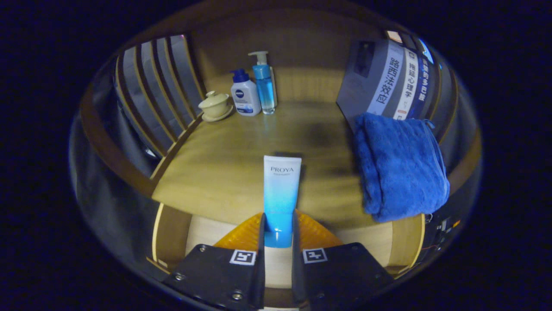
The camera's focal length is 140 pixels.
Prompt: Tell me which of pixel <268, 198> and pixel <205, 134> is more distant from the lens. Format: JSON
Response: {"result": "pixel <205, 134>"}

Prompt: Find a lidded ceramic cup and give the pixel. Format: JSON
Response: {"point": [214, 105]}

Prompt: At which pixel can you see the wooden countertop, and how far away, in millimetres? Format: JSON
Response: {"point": [224, 159], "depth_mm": 249}

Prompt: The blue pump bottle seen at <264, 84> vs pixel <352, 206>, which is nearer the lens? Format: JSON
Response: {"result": "pixel <352, 206>"}

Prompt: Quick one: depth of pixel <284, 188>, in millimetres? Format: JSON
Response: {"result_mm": 146}

